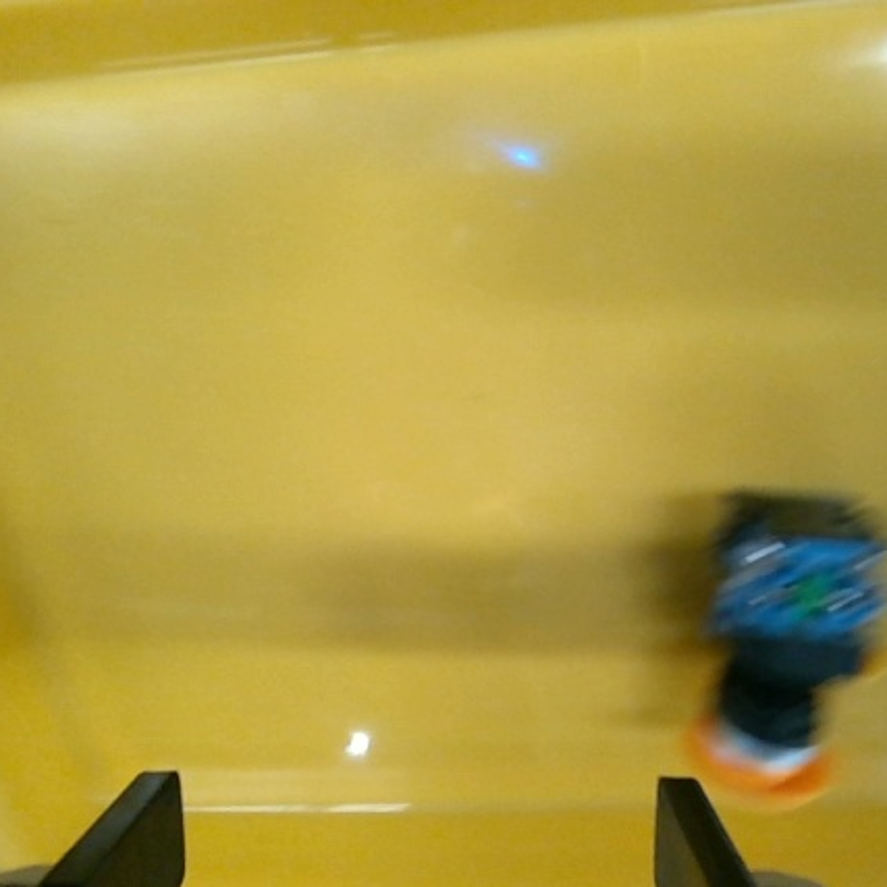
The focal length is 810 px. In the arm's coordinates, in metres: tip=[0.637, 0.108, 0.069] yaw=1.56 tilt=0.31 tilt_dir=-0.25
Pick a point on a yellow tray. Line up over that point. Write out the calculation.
Yellow tray: pixel (302, 368)
Going straight down, the gripper lands at: (458, 613)
Offset right in the picture ≈ -0.038 m
Offset up in the picture ≈ 0.072 m
Picture right, in the arm's axes = (cos(yaw), sin(yaw)) = (cos(1.56), sin(1.56)) = (0.011, 1.000)
Picture up, in the arm's axes = (-sin(yaw), cos(yaw)) = (-1.000, 0.011)
Move = offset right · picture right + offset up · picture up = -0.038 · (0.011, 1.000) + 0.072 · (-1.000, 0.011) = (-0.072, -0.037) m
Target = tip + move = (0.637, 0.108) + (-0.072, -0.037) = (0.565, 0.071) m
Length of the move = √((-0.072)² + (-0.037)²) = 0.081 m
Lined up already (within 0.02 m)? 0.081 ≥ 0.02, so no
